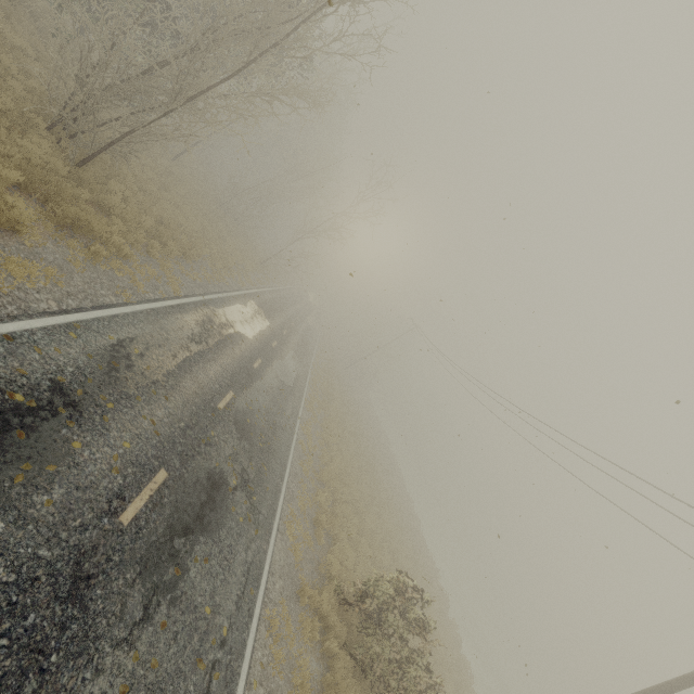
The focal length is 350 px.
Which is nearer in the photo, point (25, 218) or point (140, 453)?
point (140, 453)

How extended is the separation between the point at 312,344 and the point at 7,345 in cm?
3030

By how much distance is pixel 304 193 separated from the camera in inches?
1261

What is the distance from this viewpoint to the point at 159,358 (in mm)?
9164

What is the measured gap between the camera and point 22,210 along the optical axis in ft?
23.3

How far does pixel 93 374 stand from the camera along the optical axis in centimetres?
681

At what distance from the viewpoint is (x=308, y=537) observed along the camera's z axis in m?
11.9

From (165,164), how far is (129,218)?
11.8 meters

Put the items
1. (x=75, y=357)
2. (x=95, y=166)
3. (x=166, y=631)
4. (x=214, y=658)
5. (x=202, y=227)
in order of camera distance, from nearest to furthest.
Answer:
(x=166, y=631)
(x=214, y=658)
(x=75, y=357)
(x=95, y=166)
(x=202, y=227)

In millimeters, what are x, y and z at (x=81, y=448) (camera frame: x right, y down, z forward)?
(-4331, 1656, 5668)

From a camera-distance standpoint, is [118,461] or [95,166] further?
[95,166]

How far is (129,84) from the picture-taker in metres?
10.4

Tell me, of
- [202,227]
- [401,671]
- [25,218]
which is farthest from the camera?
[202,227]

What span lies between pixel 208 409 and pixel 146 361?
219cm

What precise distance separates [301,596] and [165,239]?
1304 centimetres

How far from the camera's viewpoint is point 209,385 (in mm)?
10758

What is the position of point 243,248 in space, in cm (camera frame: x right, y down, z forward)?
(-844, -800, 2830)

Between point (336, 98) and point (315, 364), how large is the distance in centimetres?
2898

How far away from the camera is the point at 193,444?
8.40 meters

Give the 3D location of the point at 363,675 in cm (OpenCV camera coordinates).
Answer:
(46, 907, 959)

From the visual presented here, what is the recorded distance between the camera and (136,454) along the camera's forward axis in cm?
661

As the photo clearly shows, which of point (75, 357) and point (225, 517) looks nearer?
point (75, 357)

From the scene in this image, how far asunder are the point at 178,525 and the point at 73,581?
7.12 ft
